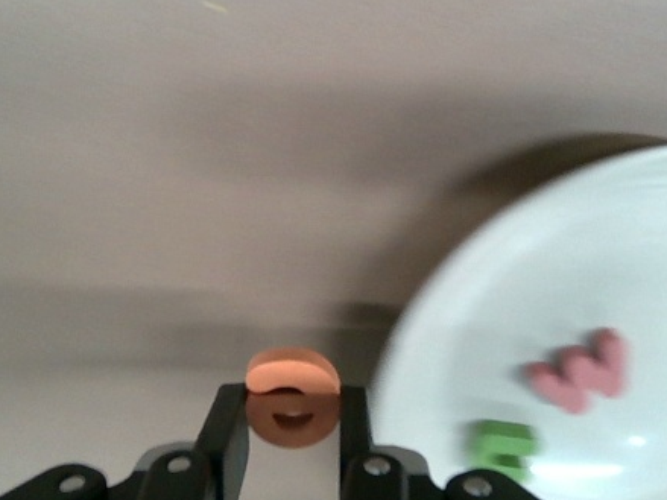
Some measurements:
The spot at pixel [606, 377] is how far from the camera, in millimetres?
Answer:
218 mm
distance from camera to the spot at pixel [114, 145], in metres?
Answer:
0.182 m
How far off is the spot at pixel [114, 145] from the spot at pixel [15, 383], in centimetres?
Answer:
9.8 cm
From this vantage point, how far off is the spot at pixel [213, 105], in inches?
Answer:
7.0 in
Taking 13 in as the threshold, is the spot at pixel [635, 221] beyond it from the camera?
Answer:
no
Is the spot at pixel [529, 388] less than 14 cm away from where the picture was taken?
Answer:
no
